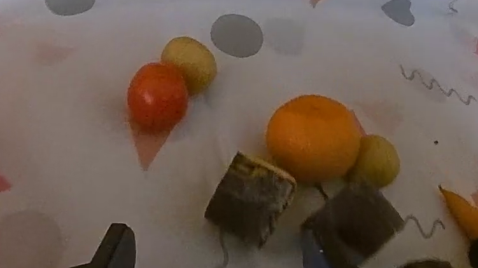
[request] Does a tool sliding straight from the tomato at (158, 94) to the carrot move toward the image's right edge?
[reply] yes
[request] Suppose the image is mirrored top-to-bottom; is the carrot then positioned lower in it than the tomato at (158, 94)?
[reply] no
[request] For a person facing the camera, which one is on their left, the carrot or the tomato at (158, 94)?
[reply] the carrot
